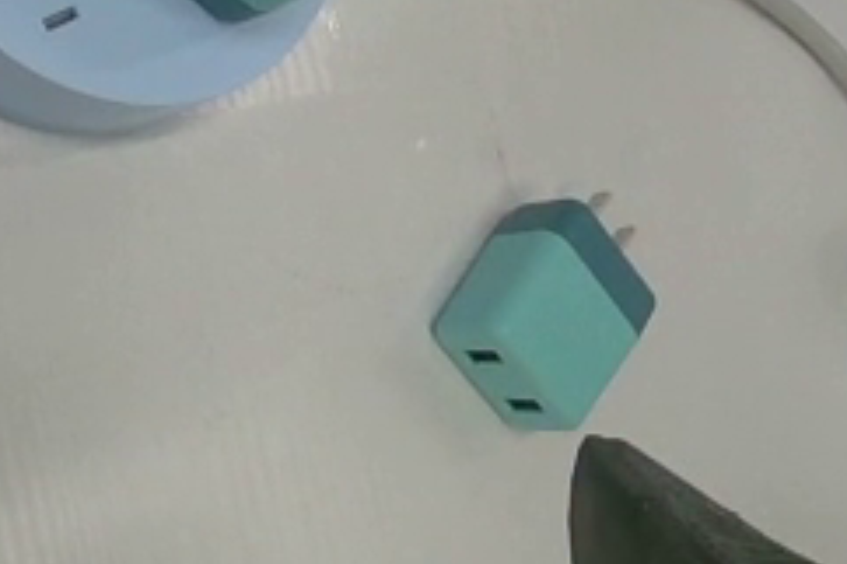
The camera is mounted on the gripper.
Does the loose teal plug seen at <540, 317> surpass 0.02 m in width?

yes

